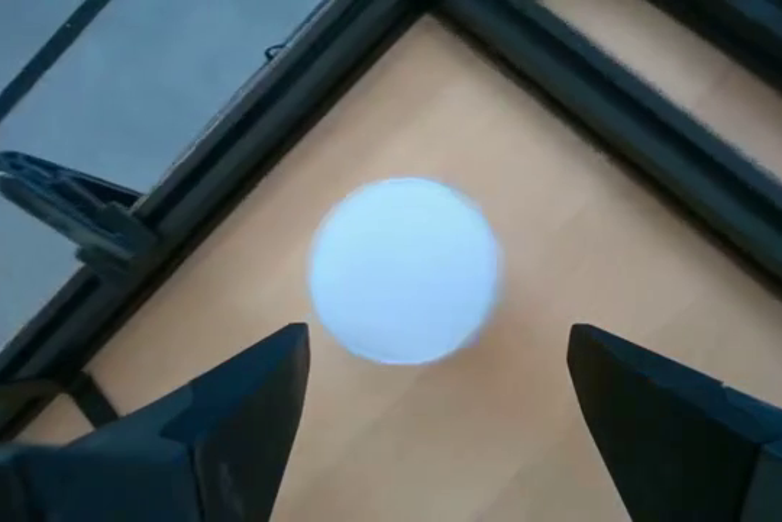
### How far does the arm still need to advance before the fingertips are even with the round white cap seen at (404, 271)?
5 millimeters.

